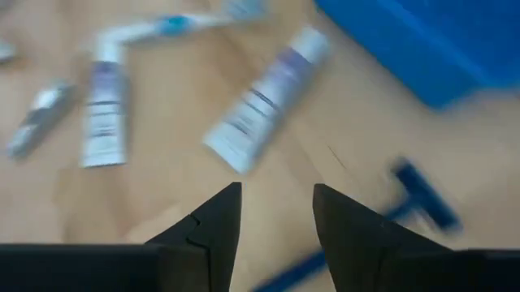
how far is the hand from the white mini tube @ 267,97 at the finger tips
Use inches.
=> 2.9 in
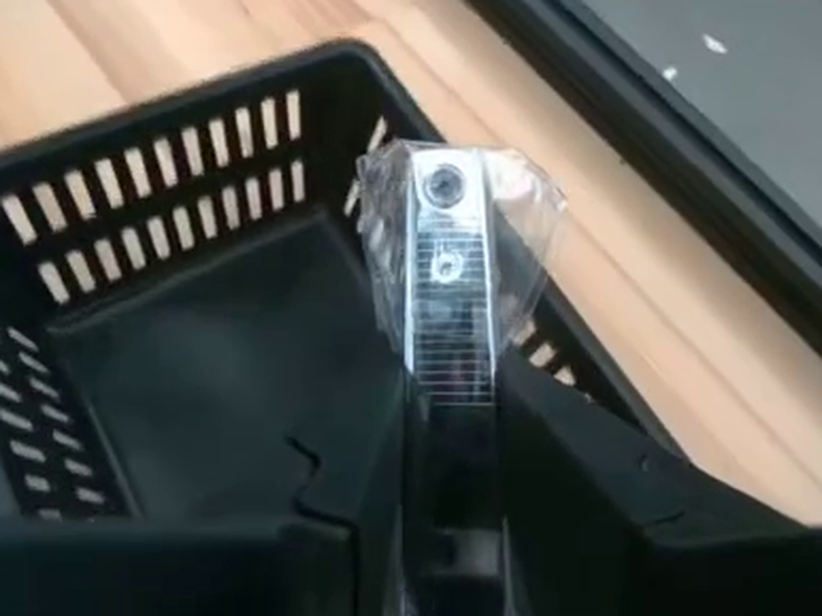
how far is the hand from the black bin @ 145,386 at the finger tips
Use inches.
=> 4.0 in
